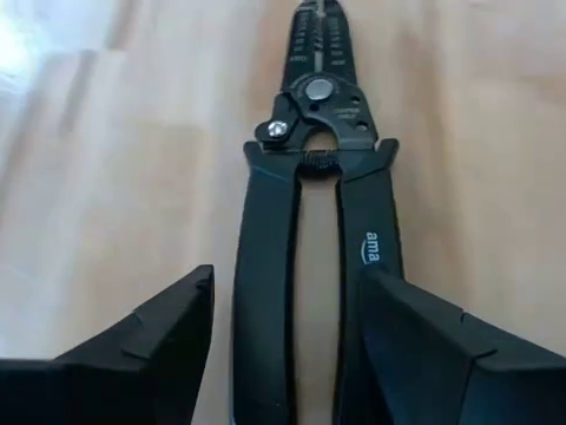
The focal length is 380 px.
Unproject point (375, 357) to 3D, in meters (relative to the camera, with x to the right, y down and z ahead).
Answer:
(0.022, 0.035, 0.093)

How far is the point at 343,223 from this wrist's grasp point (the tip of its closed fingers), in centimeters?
2.3

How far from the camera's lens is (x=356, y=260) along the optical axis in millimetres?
105

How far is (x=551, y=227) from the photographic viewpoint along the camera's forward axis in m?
0.111

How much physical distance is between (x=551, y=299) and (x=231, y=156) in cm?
10.1

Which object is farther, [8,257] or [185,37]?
[185,37]

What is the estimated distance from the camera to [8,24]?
16.8 cm

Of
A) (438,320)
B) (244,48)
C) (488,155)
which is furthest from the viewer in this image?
(244,48)

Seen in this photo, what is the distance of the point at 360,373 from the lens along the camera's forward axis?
9.7 centimetres

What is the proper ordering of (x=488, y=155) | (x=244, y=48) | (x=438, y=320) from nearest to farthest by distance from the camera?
(x=438, y=320), (x=488, y=155), (x=244, y=48)

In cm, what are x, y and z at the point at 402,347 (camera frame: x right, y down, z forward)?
(2.5, 2.8, 8.1)

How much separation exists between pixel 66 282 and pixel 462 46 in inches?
6.13

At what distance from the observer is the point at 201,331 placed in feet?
0.277

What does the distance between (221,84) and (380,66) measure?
0.057 meters

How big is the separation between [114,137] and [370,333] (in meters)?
0.111

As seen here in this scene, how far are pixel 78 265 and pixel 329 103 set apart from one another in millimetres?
98

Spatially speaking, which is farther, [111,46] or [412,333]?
[111,46]

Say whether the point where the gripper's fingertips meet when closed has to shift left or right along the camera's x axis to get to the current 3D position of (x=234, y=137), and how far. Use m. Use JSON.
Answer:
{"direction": "left", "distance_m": 0.019}

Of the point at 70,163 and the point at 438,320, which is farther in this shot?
the point at 70,163

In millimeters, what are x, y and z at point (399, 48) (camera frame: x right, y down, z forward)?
(41, -58, 138)

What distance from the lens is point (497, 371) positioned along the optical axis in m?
0.056

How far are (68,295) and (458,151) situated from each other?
132mm

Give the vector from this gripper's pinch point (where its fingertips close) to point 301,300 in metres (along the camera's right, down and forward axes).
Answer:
(0.003, 0.005, 0.000)

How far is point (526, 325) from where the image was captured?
0.339 ft

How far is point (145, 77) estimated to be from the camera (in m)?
0.147

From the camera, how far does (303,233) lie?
117 mm

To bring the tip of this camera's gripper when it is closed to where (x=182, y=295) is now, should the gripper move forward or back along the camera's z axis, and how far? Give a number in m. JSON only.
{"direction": "back", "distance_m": 0.029}
